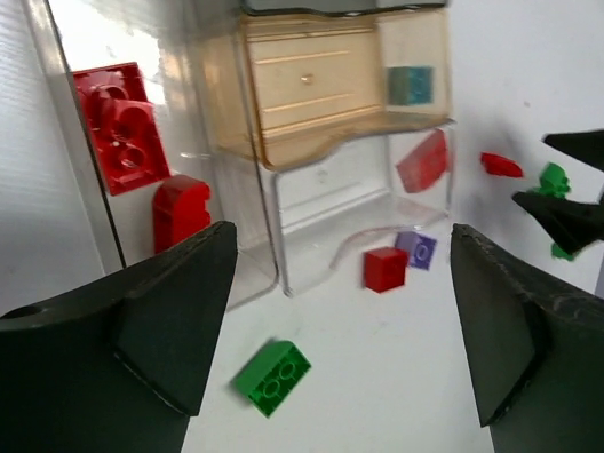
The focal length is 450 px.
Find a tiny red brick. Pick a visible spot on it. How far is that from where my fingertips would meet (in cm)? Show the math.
Where the fingertips would meet: at (341, 233), depth ≈ 14.9 cm
Tiny red brick: at (384, 264), depth ≈ 38.2 cm
Forward = object depth - fingertip depth = 38.2 - 14.9 = 23.3 cm
Right of the fingertips ≈ 2.9 cm
Down from the fingertips ≈ 5.3 cm
Straight-line distance = √(forward² + right² + down²) = √(23.3² + 2.9² + 5.3²) = 24.1 cm
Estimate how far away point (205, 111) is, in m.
0.28
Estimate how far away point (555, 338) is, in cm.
6.9
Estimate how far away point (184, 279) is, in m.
0.11
